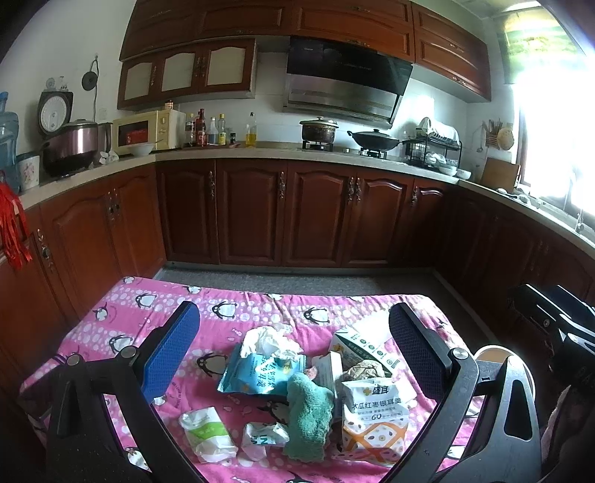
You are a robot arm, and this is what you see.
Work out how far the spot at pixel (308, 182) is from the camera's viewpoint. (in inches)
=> 49.9in
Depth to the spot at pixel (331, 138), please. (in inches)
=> 54.2in
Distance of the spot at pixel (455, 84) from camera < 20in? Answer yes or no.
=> no
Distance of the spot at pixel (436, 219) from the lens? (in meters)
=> 1.423m
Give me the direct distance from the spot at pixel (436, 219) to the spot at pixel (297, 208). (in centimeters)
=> 100.6cm
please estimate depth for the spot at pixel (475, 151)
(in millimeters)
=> 1559mm
